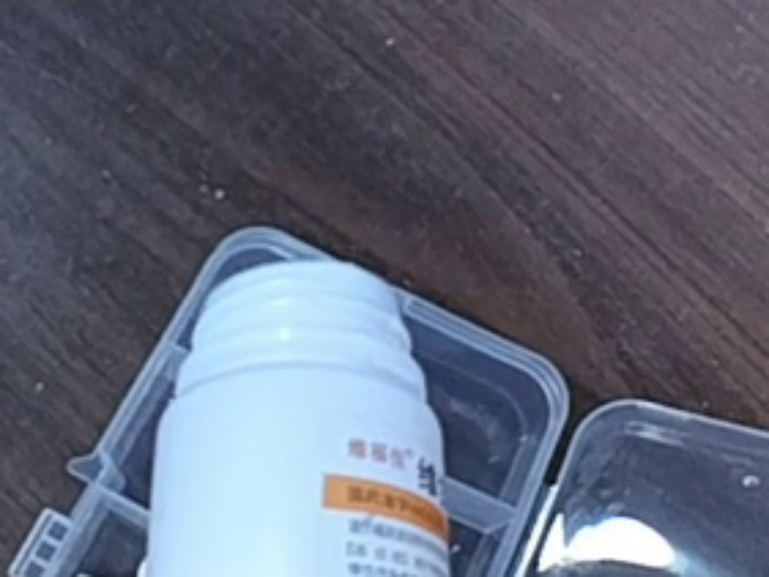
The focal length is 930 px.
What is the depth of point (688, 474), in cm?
15.6
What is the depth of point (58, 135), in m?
0.180
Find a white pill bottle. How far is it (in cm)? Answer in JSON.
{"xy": [299, 526], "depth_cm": 8.1}
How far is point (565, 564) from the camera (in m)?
0.146
